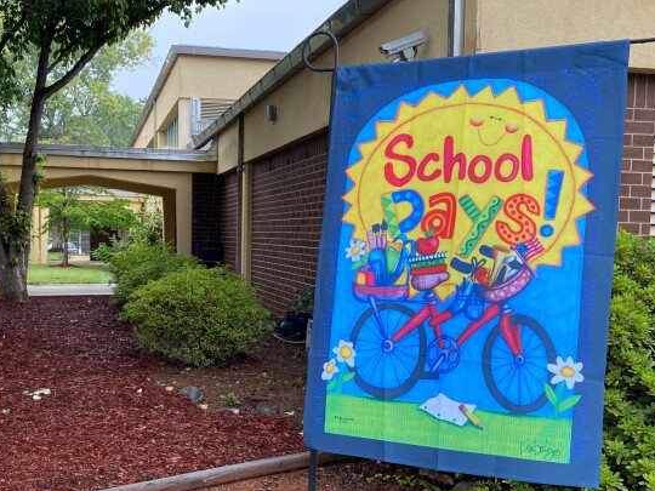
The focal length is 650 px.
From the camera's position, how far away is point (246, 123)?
443 inches

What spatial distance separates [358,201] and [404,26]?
366 centimetres

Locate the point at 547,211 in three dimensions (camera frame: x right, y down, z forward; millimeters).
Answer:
(735, -110, 2313)

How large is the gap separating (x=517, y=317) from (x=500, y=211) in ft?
1.20

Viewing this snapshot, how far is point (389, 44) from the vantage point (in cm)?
544

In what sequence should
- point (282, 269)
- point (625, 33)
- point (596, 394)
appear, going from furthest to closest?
point (282, 269)
point (625, 33)
point (596, 394)

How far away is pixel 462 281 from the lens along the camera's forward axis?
7.64 feet

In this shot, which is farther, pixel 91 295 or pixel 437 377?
pixel 91 295

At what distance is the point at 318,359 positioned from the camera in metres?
2.39

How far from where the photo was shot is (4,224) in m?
11.0

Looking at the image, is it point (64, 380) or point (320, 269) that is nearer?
point (320, 269)

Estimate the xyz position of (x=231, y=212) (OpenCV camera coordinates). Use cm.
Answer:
(-200, -67, 1338)

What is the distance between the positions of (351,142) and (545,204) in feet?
2.33

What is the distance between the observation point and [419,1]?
542 centimetres

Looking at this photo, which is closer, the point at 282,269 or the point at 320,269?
the point at 320,269

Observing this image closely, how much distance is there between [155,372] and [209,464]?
2580 millimetres

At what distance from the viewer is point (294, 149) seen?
9039 millimetres

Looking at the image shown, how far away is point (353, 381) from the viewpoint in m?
2.36

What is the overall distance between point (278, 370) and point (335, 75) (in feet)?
15.2

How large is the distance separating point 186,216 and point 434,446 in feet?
41.6

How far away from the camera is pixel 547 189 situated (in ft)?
7.59

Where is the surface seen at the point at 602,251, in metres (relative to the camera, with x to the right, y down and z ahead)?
(0.90, 0.02, 2.28)

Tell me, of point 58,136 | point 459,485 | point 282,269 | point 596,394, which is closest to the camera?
point 596,394
